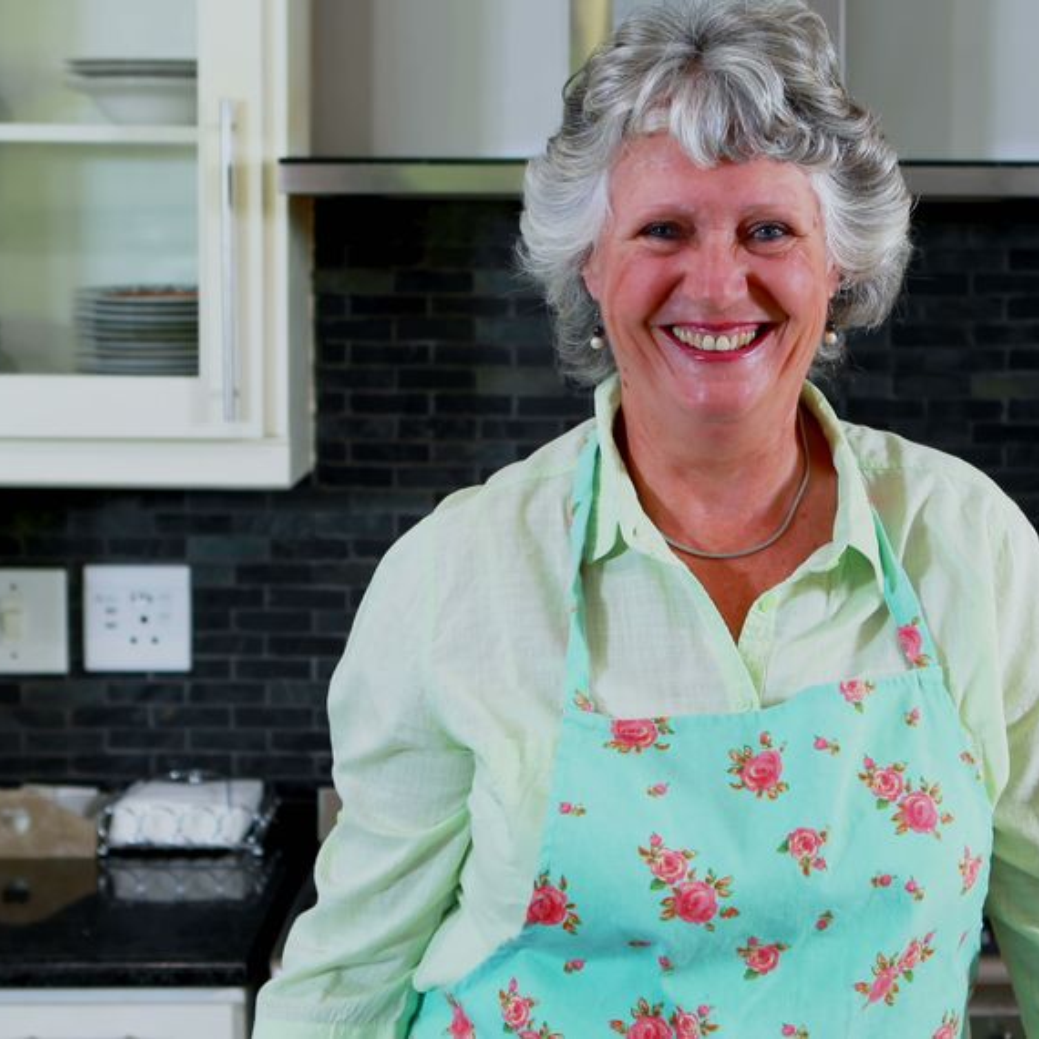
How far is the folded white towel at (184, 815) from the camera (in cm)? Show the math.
Edges: (103, 814), (267, 814)
Actual size ≈ 19.8 cm
Size in pixels = 267 − 103 = 164 px
Focal length ≈ 2320 px
Depth = focal length × actual size ÷ size in pixels = 2320 × 19.8 ÷ 164 = 280.1 cm
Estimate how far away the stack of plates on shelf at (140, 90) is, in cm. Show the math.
Edges: (67, 74), (198, 75)
Actual size ≈ 14.6 cm
Size in pixels = √((198 − 67)² + (75 − 74)²) = 131 px
Depth = focal length × actual size ÷ size in pixels = 2320 × 14.6 ÷ 131 = 258.6 cm
